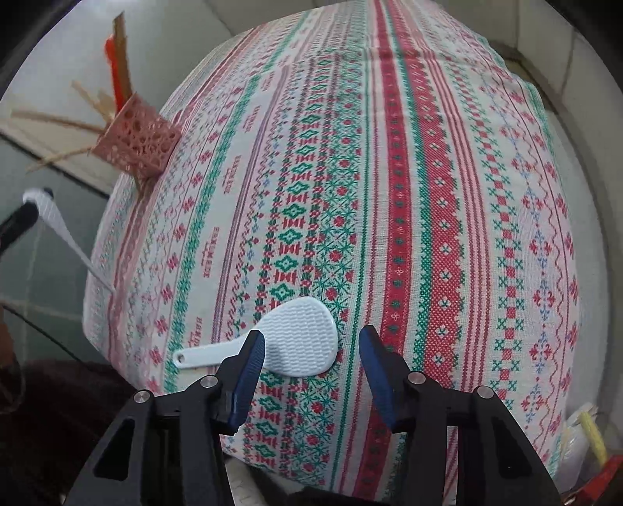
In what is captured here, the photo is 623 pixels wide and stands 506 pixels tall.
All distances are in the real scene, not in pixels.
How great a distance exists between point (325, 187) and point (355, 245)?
0.05 meters

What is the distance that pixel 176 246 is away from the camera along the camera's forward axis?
19.4cm

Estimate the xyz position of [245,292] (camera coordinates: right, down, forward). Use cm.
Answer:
(-4.5, 1.3, 15.6)

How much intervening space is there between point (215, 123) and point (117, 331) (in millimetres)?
271

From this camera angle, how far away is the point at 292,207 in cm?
15.8

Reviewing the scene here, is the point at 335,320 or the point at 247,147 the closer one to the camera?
the point at 335,320

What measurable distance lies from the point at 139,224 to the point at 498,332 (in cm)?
35.1

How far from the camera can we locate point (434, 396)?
0.213ft

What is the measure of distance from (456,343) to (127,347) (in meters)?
0.29

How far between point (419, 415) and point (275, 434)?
0.11 metres

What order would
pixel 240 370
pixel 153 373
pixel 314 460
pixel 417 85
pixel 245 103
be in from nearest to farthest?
pixel 240 370, pixel 314 460, pixel 417 85, pixel 153 373, pixel 245 103

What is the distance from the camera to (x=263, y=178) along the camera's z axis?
17.4 cm

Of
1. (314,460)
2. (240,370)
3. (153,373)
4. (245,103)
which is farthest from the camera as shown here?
(245,103)

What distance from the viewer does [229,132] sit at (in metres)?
0.21

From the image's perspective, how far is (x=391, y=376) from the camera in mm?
79

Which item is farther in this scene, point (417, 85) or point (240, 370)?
point (417, 85)

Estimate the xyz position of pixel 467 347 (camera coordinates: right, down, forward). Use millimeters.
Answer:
(80, 39, 103)

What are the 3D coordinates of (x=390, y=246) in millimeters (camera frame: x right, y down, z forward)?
(43, -15, 129)

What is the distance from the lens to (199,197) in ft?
0.65

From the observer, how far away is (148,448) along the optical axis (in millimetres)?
44

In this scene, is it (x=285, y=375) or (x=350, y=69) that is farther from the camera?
(x=350, y=69)

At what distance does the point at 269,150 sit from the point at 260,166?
1.7 centimetres

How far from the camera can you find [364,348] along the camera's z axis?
10.9 cm
